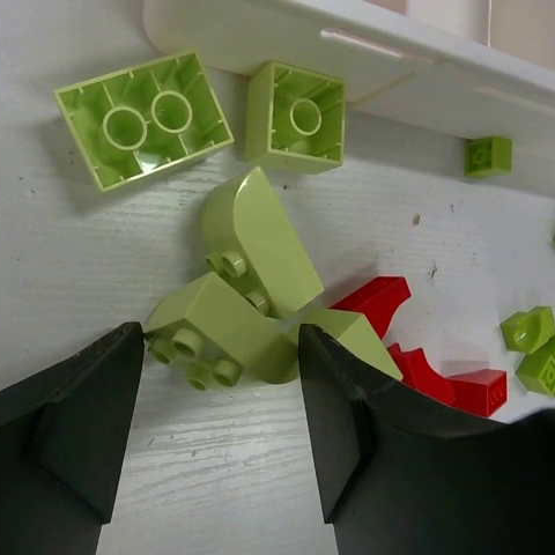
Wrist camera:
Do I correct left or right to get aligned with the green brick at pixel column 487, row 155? Right, as far as I can tell.
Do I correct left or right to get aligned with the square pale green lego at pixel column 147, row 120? Left, as far as I can tell.
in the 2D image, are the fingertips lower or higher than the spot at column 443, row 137 In the 2D image, the fingertips appear lower than the spot at column 443, row 137.
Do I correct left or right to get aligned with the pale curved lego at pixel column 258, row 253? Right, as far as I can tell.
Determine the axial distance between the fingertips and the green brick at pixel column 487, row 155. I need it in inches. Around 4.0 in to go.
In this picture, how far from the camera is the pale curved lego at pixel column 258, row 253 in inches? Roughly 5.6 in.
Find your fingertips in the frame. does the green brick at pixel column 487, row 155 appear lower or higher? In the frame, the green brick at pixel column 487, row 155 appears higher than the fingertips.
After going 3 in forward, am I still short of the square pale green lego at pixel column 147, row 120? No.
